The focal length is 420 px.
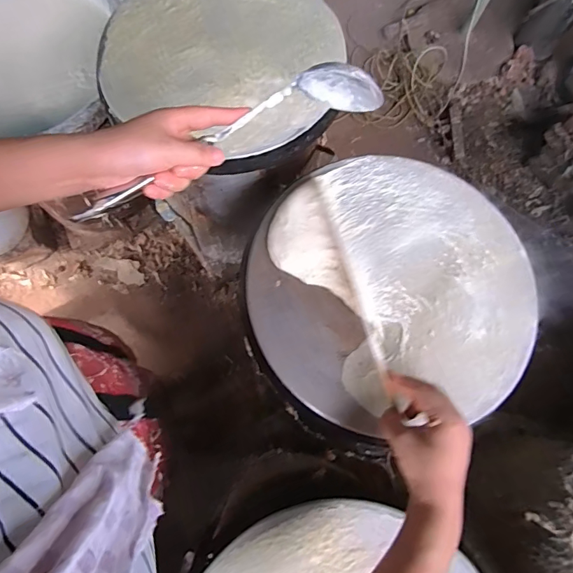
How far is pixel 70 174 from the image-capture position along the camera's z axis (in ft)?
1.143

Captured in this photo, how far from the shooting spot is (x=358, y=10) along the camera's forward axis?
1645 millimetres

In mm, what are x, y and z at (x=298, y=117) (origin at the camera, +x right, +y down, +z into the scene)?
(17, -247, 601)

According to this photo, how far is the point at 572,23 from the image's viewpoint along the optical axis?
4.849 ft

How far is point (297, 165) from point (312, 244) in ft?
0.807

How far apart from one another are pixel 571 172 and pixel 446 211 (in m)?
1.033

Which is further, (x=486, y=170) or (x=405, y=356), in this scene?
(x=486, y=170)

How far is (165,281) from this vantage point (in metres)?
1.375

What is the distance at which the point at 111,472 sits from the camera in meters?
0.265

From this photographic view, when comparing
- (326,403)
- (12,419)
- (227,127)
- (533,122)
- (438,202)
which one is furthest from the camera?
(533,122)

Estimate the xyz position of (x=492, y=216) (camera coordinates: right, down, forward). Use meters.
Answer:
(0.283, -0.097, 0.576)

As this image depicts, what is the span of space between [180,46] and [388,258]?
17.53 inches

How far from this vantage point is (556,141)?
1284mm

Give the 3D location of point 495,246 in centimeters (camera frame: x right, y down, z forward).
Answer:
(27.8, -5.5, 56.0)

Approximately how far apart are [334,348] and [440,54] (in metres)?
1.492

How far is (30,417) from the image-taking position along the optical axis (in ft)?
0.851

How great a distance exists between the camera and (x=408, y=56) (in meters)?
1.578

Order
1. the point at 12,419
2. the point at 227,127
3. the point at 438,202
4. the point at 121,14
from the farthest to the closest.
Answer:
1. the point at 121,14
2. the point at 438,202
3. the point at 227,127
4. the point at 12,419

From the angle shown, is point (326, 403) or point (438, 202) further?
point (438, 202)

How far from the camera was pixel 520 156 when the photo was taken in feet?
4.828

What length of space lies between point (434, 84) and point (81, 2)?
1.220 m

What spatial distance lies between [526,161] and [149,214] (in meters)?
1.284

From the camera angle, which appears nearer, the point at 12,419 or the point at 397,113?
the point at 12,419
